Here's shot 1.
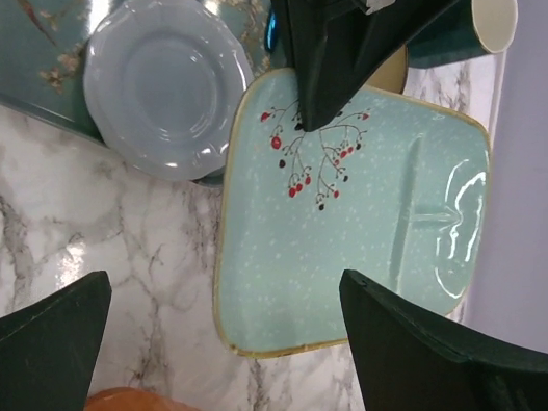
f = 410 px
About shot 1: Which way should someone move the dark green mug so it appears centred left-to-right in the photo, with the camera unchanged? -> left
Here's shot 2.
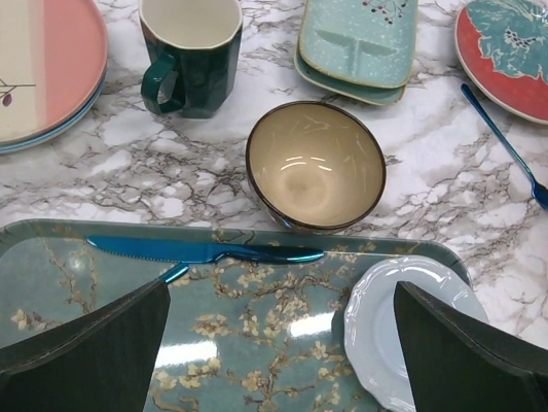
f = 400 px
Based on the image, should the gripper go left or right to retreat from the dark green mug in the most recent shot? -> right
